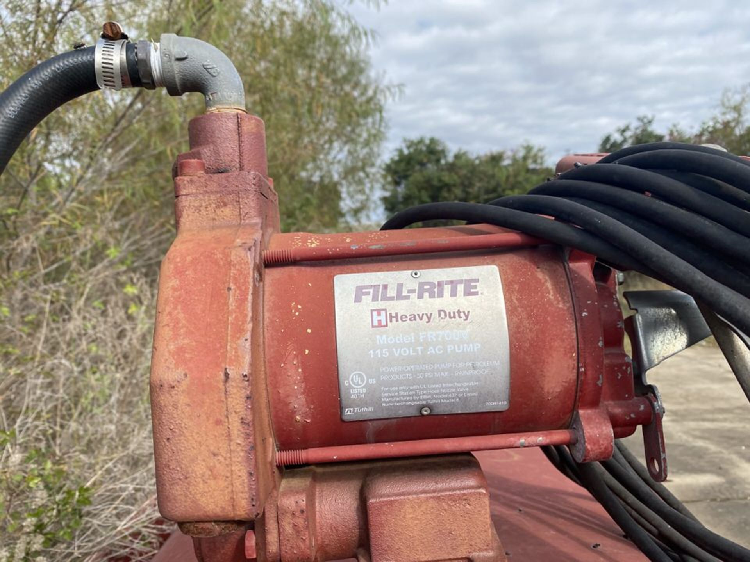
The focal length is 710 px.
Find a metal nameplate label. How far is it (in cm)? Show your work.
Location: (421, 343)
Edges: (337, 347), (506, 337)
Apparent span = √((506 − 337)² + (347 − 337)²) = 169 px
Real span ≈ 9.9 cm
Depth = focal length × real span / apparent span = 710 × 9.9 / 169 = 41.6 cm
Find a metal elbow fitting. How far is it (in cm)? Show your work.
Location: (171, 69)
Edges: (94, 54), (241, 82)
Apparent span = √((241 − 94)² + (82 − 54)²) = 150 px
Real span ≈ 9.5 cm
Depth = focal length × real span / apparent span = 710 × 9.5 / 150 = 45.0 cm
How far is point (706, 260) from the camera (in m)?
0.39
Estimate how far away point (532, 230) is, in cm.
42.1
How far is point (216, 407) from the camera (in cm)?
37.7
